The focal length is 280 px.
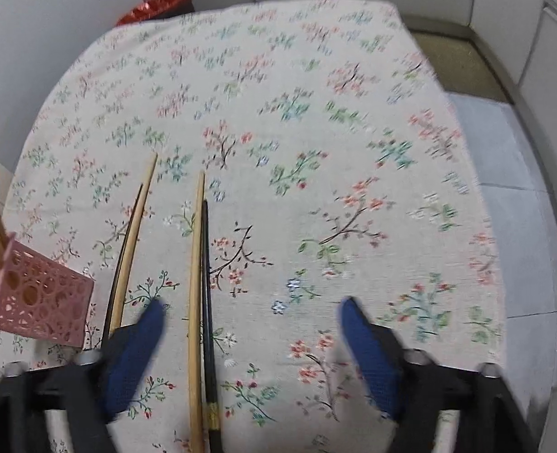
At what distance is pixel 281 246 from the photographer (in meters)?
0.201

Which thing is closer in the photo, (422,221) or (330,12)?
(422,221)

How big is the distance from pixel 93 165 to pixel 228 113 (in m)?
0.181

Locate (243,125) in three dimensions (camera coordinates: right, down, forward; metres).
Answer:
(-0.033, -0.098, 0.258)

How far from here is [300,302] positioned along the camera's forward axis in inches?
7.09

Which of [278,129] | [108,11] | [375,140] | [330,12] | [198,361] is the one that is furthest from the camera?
[108,11]

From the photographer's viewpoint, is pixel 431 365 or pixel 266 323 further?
pixel 266 323

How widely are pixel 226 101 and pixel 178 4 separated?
0.614 metres

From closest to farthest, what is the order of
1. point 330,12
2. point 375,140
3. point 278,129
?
point 375,140 < point 278,129 < point 330,12

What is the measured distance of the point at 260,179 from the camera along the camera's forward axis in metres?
0.229

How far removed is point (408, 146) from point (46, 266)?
314 millimetres

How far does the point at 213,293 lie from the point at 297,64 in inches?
10.21

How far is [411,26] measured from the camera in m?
0.752

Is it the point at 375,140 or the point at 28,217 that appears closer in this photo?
the point at 375,140

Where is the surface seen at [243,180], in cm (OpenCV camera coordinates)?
(-2.9, -3.8, 23.1)

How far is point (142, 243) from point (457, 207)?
262 mm

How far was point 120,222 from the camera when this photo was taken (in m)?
0.239

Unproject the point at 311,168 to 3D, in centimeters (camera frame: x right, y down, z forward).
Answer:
(2.7, -4.7, 22.5)

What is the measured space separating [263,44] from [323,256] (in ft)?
0.951

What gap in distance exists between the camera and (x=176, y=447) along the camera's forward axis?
146 millimetres

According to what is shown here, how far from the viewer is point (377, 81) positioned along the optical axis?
252mm

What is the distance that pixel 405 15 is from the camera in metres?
0.716

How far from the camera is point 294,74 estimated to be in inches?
10.85
